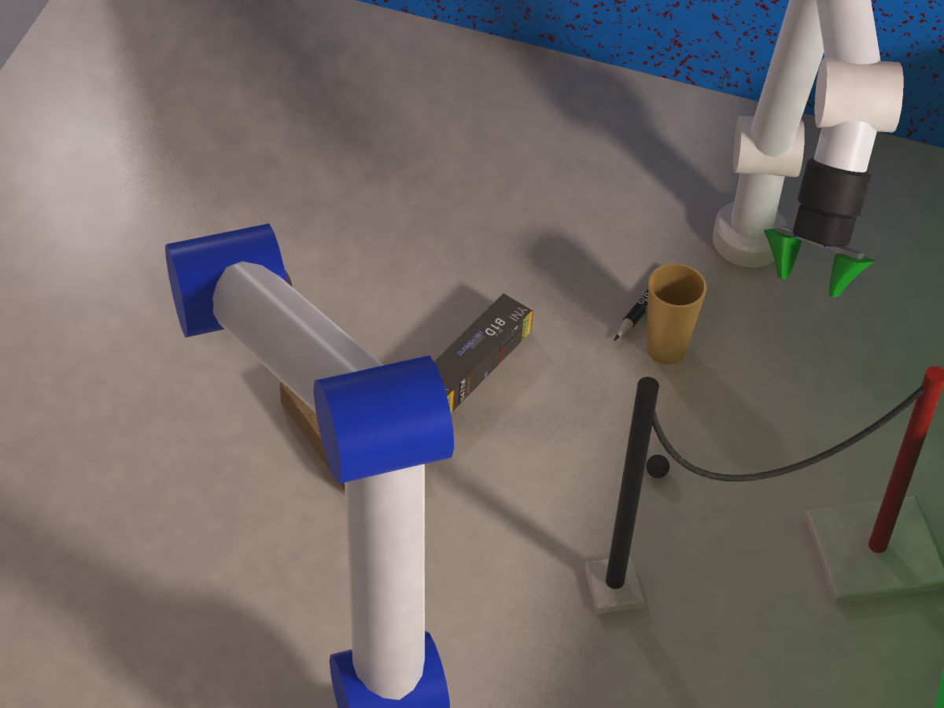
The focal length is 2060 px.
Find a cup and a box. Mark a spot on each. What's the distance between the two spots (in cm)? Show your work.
Cup: at (672, 311), depth ≈ 232.4 cm
Box: at (483, 348), depth ≈ 236.5 cm
Gap in the image plane ≈ 21.7 cm
Depth gap = 236.5 − 232.4 = 4.1 cm
Straight-line distance = √(gap in the image plane² + depth gap²) = √(21.7² + 4.1²) = 22.1 cm
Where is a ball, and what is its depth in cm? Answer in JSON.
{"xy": [658, 466], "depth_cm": 228.8}
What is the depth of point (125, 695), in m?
2.11
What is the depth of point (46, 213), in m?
2.52
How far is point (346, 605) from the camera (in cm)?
218.5
